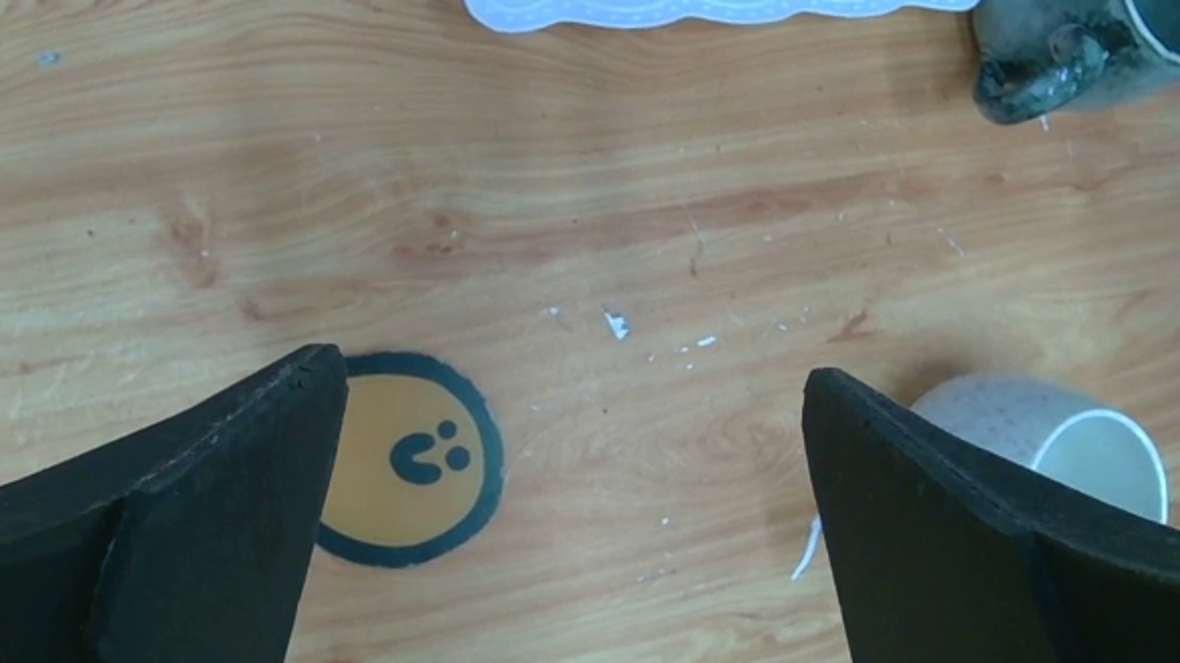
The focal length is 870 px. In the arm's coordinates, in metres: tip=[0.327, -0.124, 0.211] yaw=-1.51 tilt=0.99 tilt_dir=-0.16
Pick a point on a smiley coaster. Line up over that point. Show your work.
Smiley coaster: at (415, 481)
Going straight down, the gripper lands at: (419, 353)
Gap right in the picture ≈ -0.001 m
Gap up in the picture ≈ -0.050 m
Picture right, in the arm's axes = (cos(yaw), sin(yaw)) = (cos(-1.51), sin(-1.51)) = (0.061, -0.998)
Picture up, in the arm's axes = (-sin(yaw), cos(yaw)) = (0.998, 0.061)
Move = gap right × picture right + gap up × picture up = -0.001 × (0.061, -0.998) + (-0.050) × (0.998, 0.061) = (-0.050, -0.002) m
New position = tip + move = (0.327, -0.124) + (-0.050, -0.002) = (0.277, -0.126) m
Distance to move = √((-0.050)² + (-0.002)²) = 0.050 m
Lined up to begin with (within 0.02 m)? 0.050 ≥ 0.02, so no
